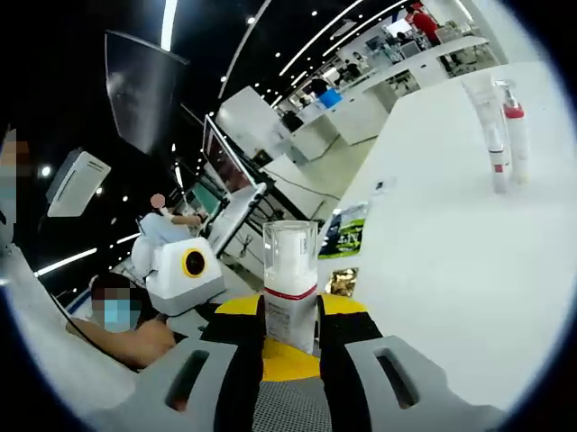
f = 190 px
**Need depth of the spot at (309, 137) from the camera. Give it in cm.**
343.1 centimeters

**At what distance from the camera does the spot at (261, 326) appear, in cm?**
7.9 centimeters

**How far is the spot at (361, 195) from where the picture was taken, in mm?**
473 millimeters

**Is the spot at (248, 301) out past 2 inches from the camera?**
yes

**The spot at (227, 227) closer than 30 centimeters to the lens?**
no

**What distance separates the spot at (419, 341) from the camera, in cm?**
15.0 centimeters

